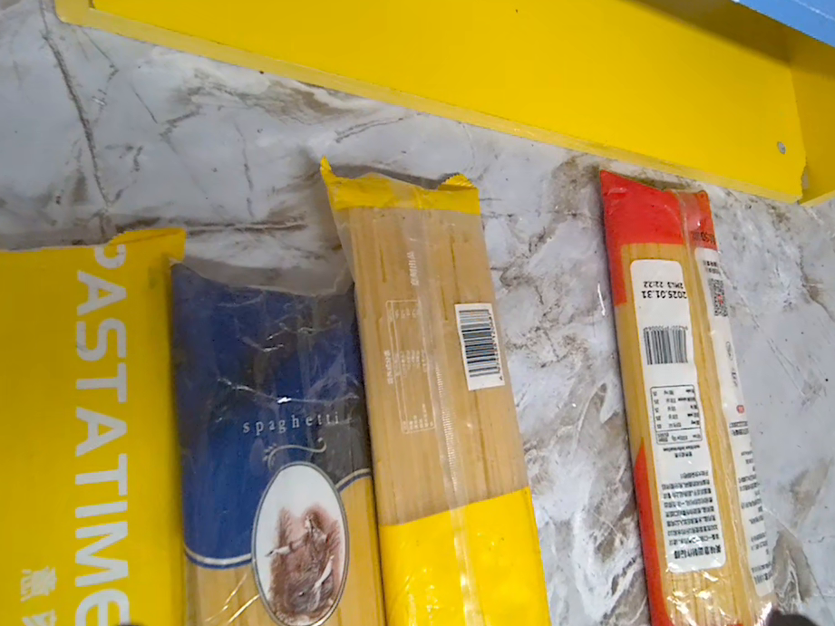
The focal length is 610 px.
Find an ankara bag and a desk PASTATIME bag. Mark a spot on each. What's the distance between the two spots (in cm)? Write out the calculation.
Ankara bag: at (283, 494), depth ≈ 23.0 cm
Desk PASTATIME bag: at (28, 475), depth ≈ 19.8 cm
Offset across the image ≈ 7.5 cm
Depth offset = 23.0 - 19.8 = 3.2 cm
Straight-line distance = √(offset across the image² + depth offset²) = √(7.5² + 3.2²) = 8.2 cm
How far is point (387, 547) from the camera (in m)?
0.249
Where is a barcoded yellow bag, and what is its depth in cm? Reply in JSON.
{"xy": [444, 447], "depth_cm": 26.7}
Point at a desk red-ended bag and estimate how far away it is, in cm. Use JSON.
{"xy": [688, 447], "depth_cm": 34.0}
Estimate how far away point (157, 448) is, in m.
0.218
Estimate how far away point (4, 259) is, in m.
0.209
